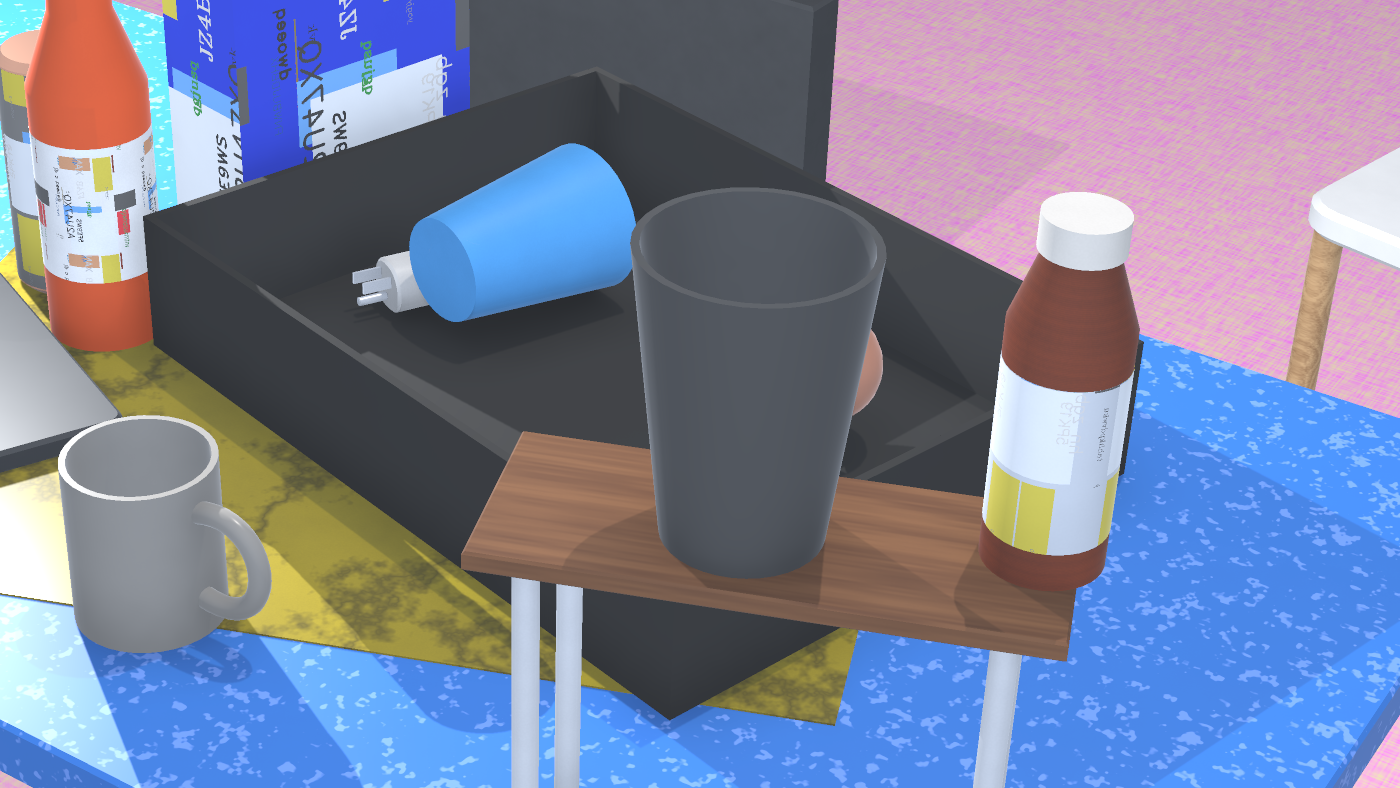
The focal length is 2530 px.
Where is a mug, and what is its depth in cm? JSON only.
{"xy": [152, 542], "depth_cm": 106.0}
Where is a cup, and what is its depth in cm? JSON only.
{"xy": [751, 369], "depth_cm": 80.9}
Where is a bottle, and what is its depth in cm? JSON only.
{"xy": [1062, 400], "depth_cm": 82.5}
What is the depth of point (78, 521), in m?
1.062
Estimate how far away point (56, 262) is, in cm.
128.1
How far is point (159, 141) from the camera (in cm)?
151.4
